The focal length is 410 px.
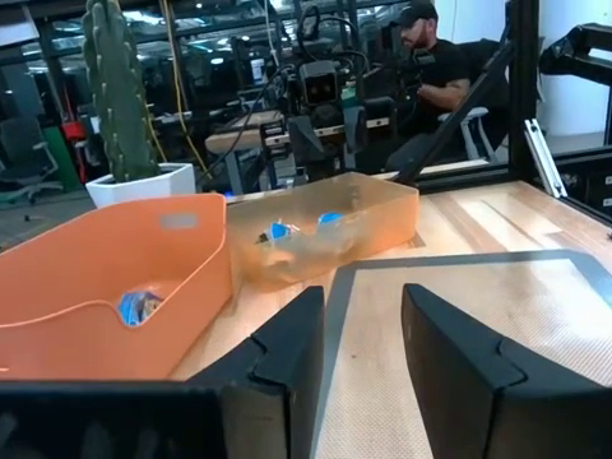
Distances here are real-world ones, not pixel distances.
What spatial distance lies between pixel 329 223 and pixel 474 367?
17.52 inches

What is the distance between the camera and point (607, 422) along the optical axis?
0.037 m

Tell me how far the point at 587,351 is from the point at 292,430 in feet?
1.164

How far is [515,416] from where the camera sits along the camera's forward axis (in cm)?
5.3

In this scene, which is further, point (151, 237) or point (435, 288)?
point (151, 237)

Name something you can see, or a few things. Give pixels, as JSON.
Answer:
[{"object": "person", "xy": [434, 68]}]

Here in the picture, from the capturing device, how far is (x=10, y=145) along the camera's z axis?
4.311m

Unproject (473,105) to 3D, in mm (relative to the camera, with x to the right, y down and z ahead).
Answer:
(284, -210, 683)

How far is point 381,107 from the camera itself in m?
0.570

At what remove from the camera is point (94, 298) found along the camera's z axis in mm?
520

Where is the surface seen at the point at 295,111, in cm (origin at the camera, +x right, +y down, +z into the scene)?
(-1.4, -15.9, 56.2)

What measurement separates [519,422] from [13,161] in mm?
5301

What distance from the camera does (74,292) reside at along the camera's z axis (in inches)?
20.10

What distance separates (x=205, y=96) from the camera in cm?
376.9

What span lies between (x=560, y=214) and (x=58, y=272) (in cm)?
66.1

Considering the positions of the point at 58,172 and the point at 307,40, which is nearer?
the point at 307,40

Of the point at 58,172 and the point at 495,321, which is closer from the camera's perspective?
the point at 495,321

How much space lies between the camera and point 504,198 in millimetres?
662
